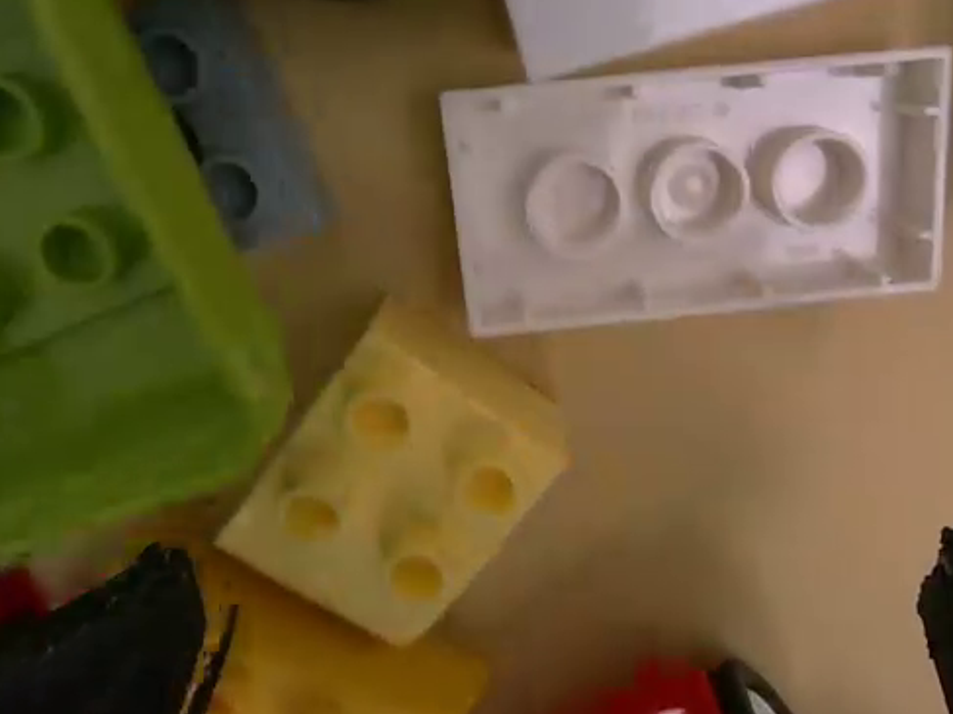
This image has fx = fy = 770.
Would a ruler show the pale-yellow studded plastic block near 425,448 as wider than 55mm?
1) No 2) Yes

1)

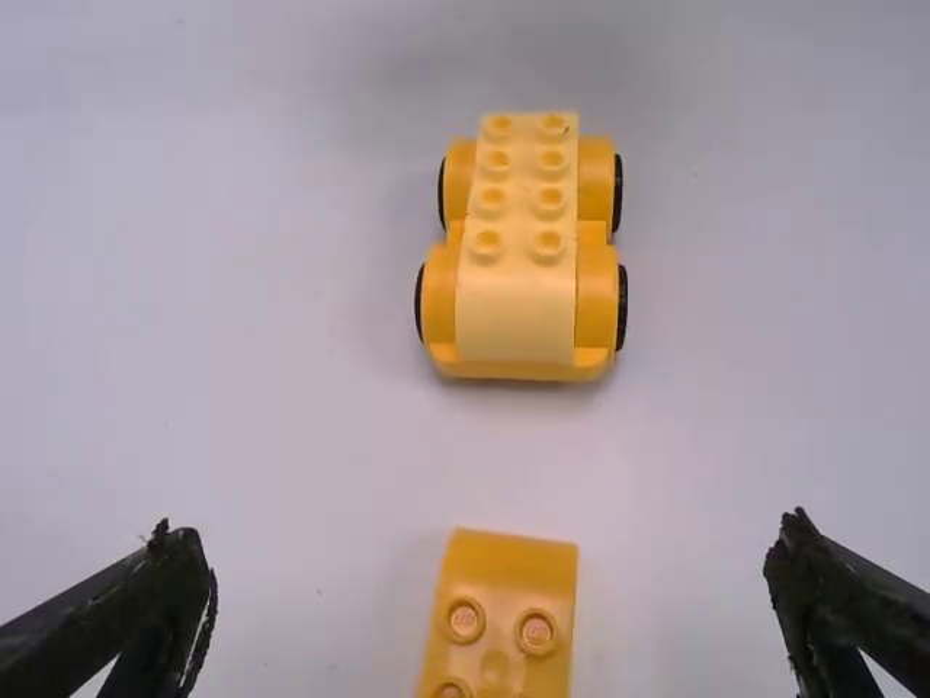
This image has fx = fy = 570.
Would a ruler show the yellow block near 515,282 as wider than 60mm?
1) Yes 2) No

2)

